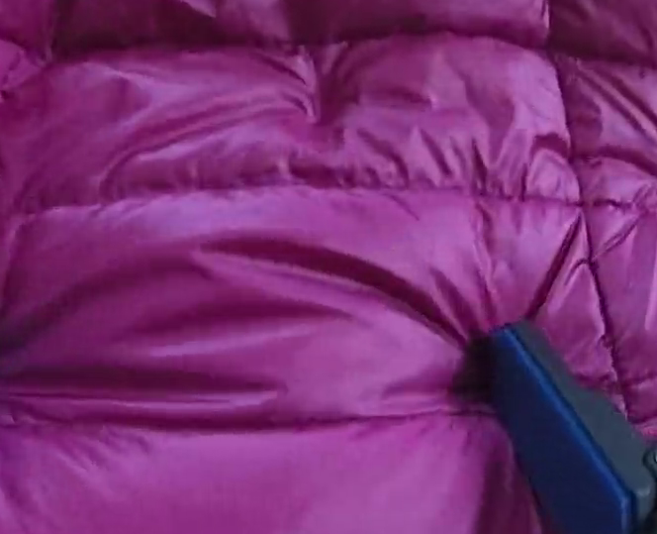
Let me know the depth of pixel (647, 403). Report lengths in cm.
11.0 cm

Let me know the depth of pixel (545, 477). Report lengths in cm.
8.9 cm

Let me know the depth of pixel (201, 234). Report lengths in cm.
10.2 cm

Let me know the depth of pixel (538, 341). Report lengths in cm.
10.3 cm

Let me know the depth of pixel (92, 65). Report lengths in cm.
11.7 cm

